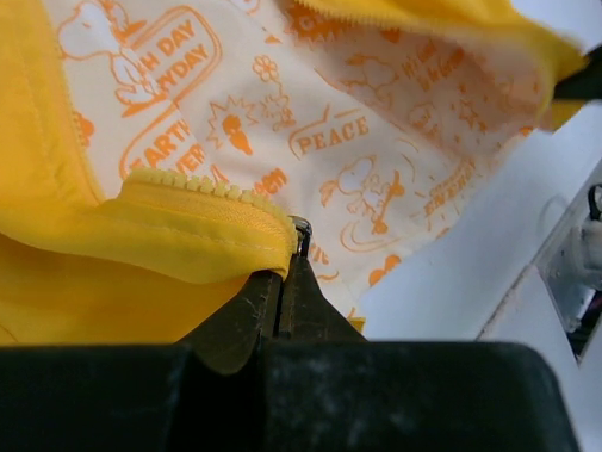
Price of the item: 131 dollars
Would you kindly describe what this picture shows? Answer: A dark gripper is pinching the edge of a yellow zippered fabric item, whose pale lining is printed with orange cartoon drawings and words such as "PEACE", above a white surface.
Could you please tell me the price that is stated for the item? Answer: The stated price is 131 dollars.
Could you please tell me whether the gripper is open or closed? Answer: Closed, or nearly so
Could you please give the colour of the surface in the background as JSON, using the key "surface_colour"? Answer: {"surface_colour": "white"}
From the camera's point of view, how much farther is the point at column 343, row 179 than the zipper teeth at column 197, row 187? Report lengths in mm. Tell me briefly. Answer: About 154 millimetres.
